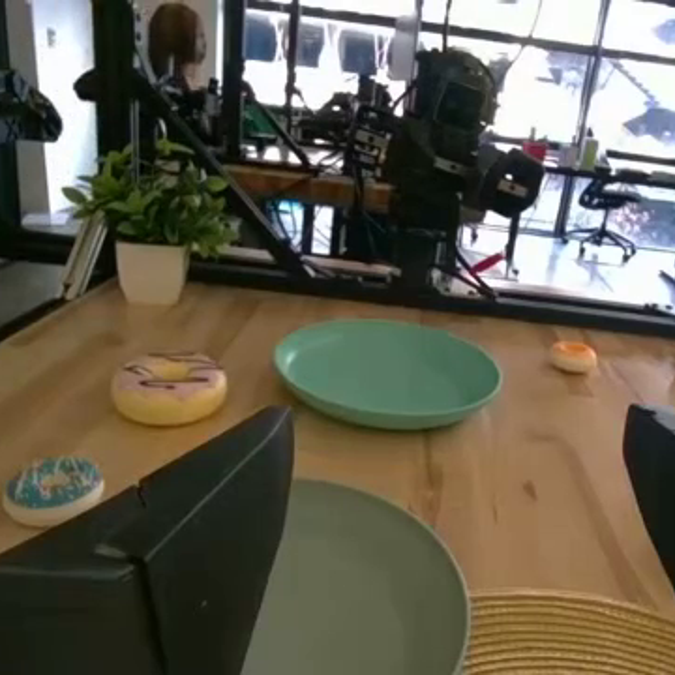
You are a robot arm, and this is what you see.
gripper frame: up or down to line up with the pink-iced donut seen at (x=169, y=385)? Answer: down
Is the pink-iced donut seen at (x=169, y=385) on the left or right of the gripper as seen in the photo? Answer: left
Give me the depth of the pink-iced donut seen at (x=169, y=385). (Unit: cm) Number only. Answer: 44
